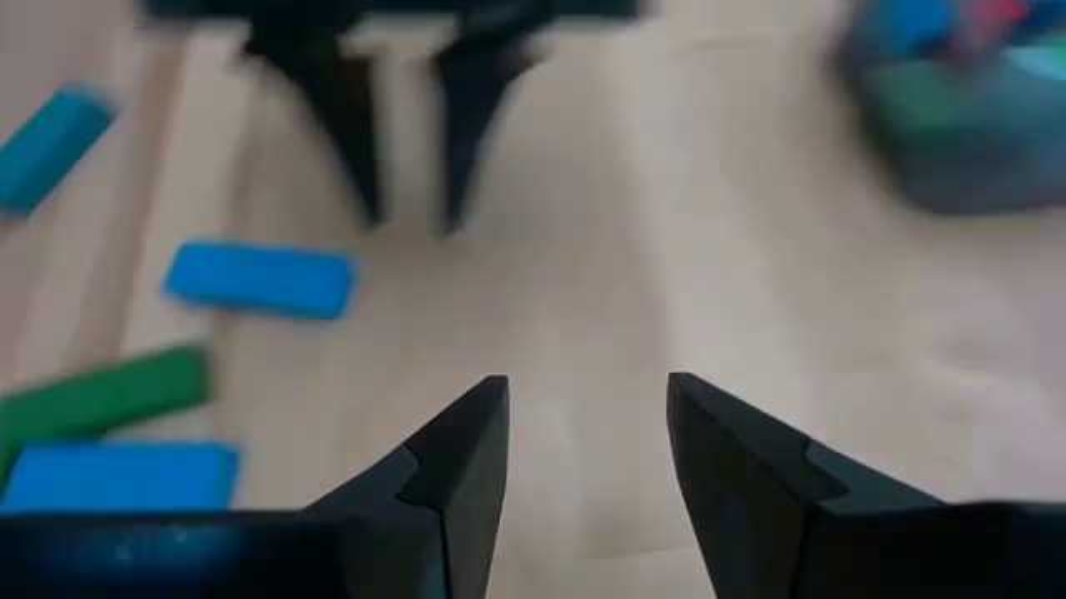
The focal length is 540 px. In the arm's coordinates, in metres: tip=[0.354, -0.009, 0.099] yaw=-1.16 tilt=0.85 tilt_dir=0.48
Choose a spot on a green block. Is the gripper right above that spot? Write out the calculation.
Green block: pixel (102, 400)
Where the gripper would land: (583, 482)
Error right in the picture ≈ -0.183 m
Error up in the picture ≈ 0.027 m
Picture right, in the arm's axes = (cos(yaw), sin(yaw)) = (cos(-1.16), sin(-1.16)) = (0.399, -0.917)
Picture up, in the arm's axes = (-sin(yaw), cos(yaw)) = (0.917, 0.399)
Move = error right * picture right + error up * picture up = -0.183 * (0.399, -0.917) + 0.027 * (0.917, 0.399) = (-0.048, 0.179) m
Target = tip + move = (0.354, -0.009) + (-0.048, 0.179) = (0.306, 0.170) m
Length of the move = sqrt((-0.048)^2 + 0.179^2) = 0.185 m
Lined up (within 0.02 m)? 0.185 >= 0.02, so no
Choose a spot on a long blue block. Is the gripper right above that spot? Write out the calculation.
Long blue block: pixel (72, 476)
Where the gripper would land: (583, 482)
Error right in the picture ≈ -0.186 m
Error up in the picture ≈ -0.001 m
Picture right, in the arm's axes = (cos(yaw), sin(yaw)) = (cos(-1.16), sin(-1.16)) = (0.399, -0.917)
Picture up, in the arm's axes = (-sin(yaw), cos(yaw)) = (0.917, 0.399)
Move = error right * picture right + error up * picture up = -0.186 * (0.399, -0.917) + (-0.001) * (0.917, 0.399) = (-0.075, 0.170) m
Target = tip + move = (0.354, -0.009) + (-0.075, 0.170) = (0.279, 0.161) m
Length of the move = sqrt((-0.075)^2 + 0.170^2) = 0.186 m
Lined up (within 0.02 m)? 0.186 >= 0.02, so no
